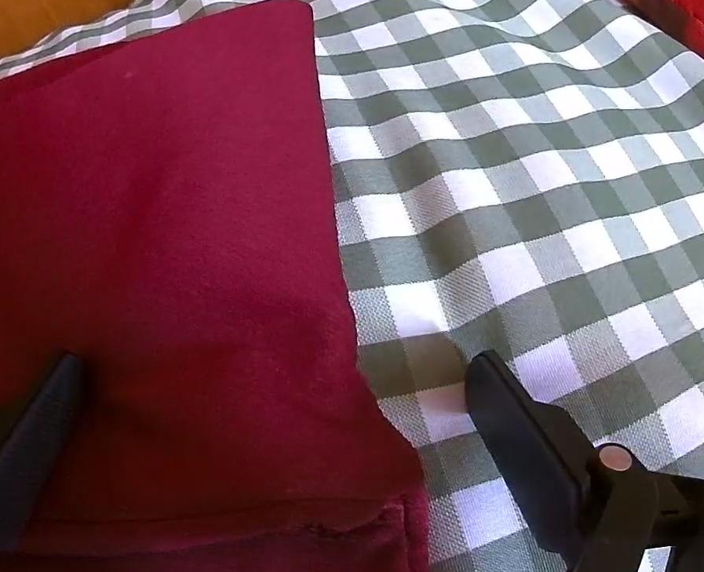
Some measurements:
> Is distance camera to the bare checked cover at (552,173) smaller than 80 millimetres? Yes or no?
No
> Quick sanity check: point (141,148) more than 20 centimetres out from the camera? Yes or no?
No
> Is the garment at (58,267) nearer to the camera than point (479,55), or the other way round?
garment at (58,267)
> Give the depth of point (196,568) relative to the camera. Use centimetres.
8.3
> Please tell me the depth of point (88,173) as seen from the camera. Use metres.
0.118
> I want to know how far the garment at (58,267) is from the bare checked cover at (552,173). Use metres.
0.147
